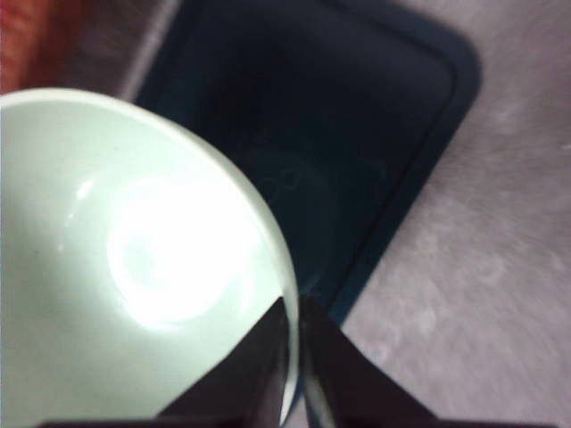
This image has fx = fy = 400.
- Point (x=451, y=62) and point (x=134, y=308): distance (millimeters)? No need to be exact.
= 183
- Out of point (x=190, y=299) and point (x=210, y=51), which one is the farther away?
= point (x=210, y=51)
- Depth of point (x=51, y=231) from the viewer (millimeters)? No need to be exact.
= 155
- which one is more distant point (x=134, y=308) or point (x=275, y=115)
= point (x=275, y=115)
